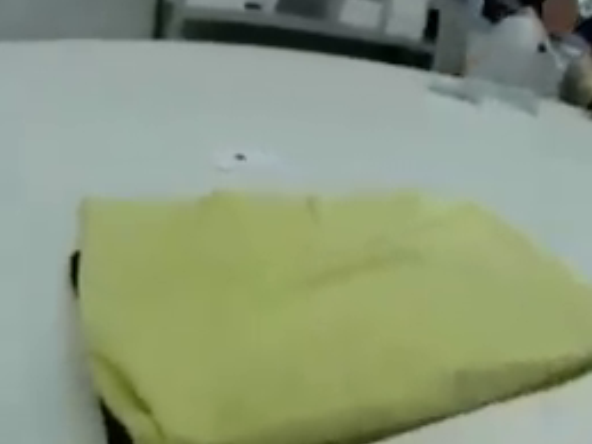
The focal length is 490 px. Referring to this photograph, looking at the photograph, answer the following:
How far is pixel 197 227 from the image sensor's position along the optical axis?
1.056ft

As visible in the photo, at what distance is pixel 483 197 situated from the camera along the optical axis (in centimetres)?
48.6

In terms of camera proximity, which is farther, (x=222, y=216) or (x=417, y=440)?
(x=222, y=216)

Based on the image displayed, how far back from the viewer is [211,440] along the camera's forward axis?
0.557ft

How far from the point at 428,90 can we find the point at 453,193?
54.1 cm

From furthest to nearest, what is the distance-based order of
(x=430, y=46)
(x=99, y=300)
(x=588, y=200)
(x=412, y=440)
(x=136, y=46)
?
1. (x=430, y=46)
2. (x=136, y=46)
3. (x=588, y=200)
4. (x=99, y=300)
5. (x=412, y=440)

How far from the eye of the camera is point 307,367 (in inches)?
8.58

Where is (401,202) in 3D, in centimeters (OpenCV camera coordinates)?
(9.0, -1.7, 41.1)

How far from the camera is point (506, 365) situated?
0.236 m

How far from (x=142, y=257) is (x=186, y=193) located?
105 mm

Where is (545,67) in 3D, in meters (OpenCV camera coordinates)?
(0.837, -0.541, 1.444)

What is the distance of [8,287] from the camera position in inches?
9.54

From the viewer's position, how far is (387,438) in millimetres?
205

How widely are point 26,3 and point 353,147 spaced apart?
230.1 cm

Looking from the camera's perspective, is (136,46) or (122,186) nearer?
(122,186)

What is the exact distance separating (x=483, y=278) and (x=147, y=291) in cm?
22.9

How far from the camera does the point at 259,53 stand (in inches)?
36.78
